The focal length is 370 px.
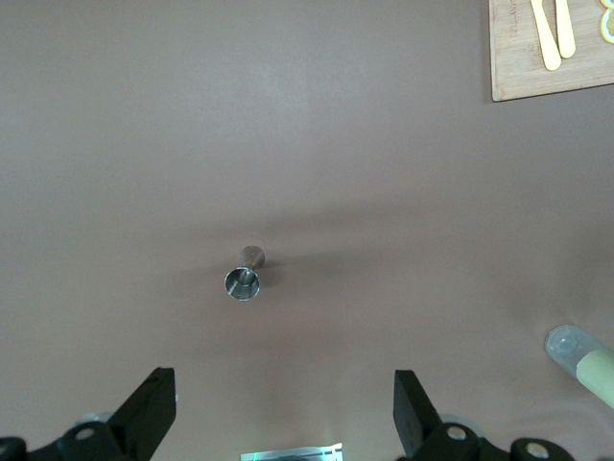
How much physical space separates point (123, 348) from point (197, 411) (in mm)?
180

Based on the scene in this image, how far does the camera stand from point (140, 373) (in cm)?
66.0

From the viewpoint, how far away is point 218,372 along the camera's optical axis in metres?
0.667

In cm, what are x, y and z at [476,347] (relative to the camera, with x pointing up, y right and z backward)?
(-20.6, 30.4, -67.8)

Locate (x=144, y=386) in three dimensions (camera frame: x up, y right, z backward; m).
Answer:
(-0.055, -0.061, -0.135)

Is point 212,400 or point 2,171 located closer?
point 2,171

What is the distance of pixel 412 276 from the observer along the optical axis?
0.636m

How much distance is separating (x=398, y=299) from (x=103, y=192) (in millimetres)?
513

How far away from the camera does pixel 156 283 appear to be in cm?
61.8

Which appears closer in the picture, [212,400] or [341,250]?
[341,250]

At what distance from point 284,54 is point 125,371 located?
0.596 meters

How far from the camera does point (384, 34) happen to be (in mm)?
535

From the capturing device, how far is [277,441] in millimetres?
713

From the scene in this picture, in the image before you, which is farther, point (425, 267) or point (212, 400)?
point (212, 400)

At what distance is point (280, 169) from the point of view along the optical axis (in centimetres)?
57.9

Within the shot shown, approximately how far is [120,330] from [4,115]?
373 millimetres

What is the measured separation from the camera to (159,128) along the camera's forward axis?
554mm

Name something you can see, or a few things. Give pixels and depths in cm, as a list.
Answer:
- small metal jigger (243, 280): 52.0 cm
- wooden cutting board (518, 67): 53.8 cm
